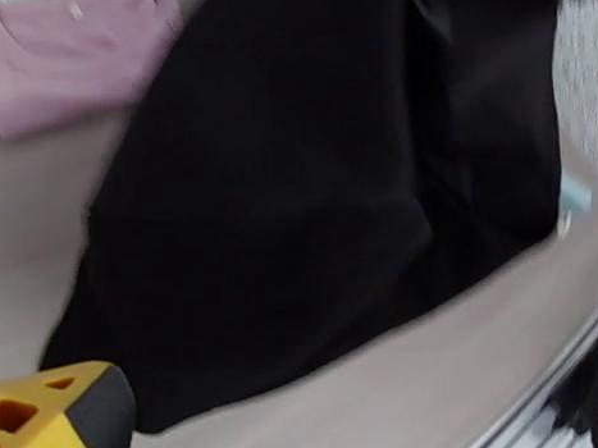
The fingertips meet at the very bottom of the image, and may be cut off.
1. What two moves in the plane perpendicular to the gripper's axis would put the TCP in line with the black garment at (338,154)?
0.2 inches to the left, 0.6 inches up.
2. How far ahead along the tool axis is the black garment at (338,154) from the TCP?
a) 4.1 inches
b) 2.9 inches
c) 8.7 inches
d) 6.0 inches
b) 2.9 inches
